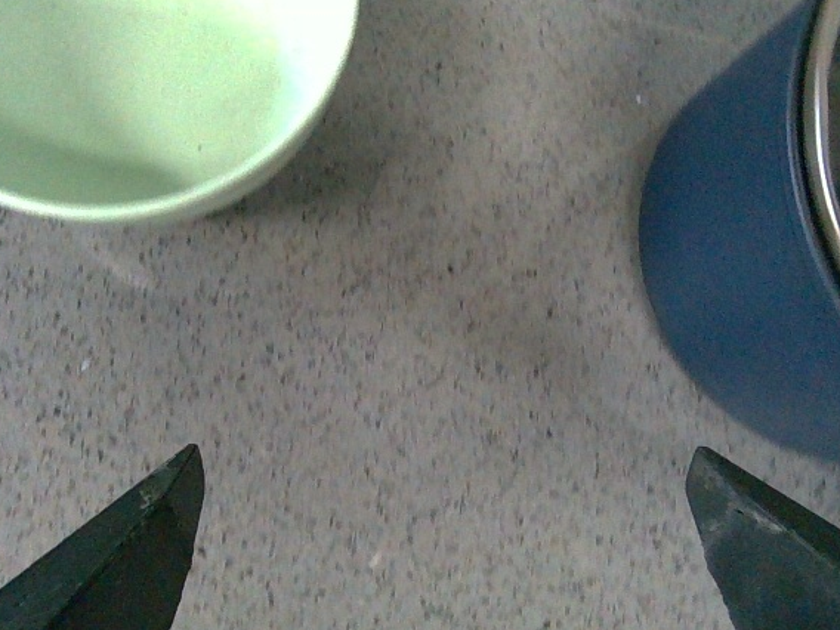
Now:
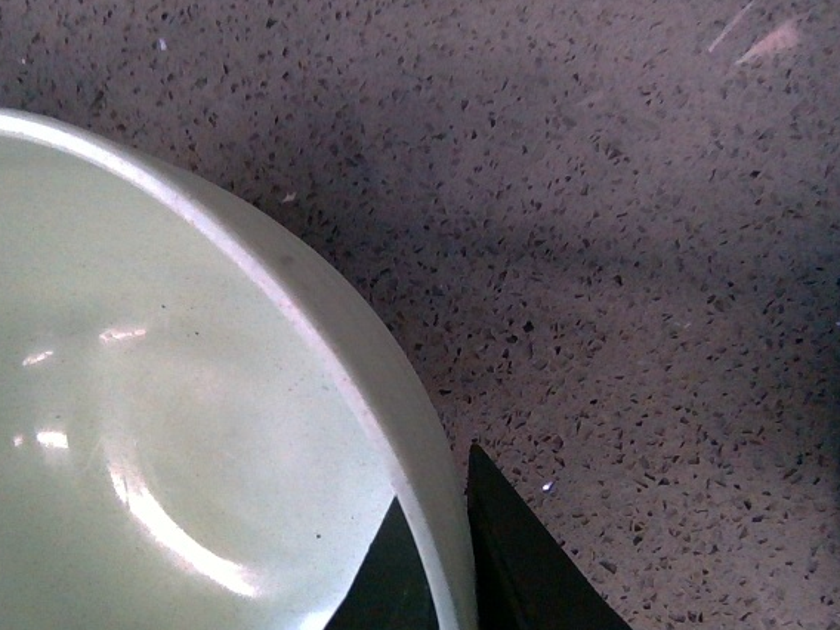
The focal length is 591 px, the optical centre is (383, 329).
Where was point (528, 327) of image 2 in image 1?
[438, 62]
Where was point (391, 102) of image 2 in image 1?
out of view
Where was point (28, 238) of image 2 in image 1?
out of view
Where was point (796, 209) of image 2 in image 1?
[615, 21]
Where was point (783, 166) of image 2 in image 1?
out of view
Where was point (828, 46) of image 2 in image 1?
out of view
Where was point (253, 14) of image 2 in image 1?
out of view
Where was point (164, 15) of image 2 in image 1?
out of view
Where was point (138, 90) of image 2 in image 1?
out of view
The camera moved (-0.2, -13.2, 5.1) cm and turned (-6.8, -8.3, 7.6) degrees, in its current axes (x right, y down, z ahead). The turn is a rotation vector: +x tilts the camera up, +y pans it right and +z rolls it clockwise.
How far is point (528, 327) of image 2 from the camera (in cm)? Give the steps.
Same point in image 1: (438, 62)
Lens distortion: small
Without the rotation = (438, 62) rotated by (6.8, 8.3, -7.6) degrees = (488, -46)
Disparity in y = -46 − 327 = -373 px
Pixels from centre = -46 − 329 = -375 px
Depth = (focal length × move down − pixels from centre × move ahead) / disparity = (591 × (-13.2) − (-375) × 5.1) / (-373) = (-7801.2 − (-1912.5)) / (-373) = -5888.7 / (-373) = 15.8 cm
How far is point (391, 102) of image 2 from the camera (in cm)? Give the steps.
Same point in image 1: out of view, so can't triangulate
Depth ≈ 16.0 cm
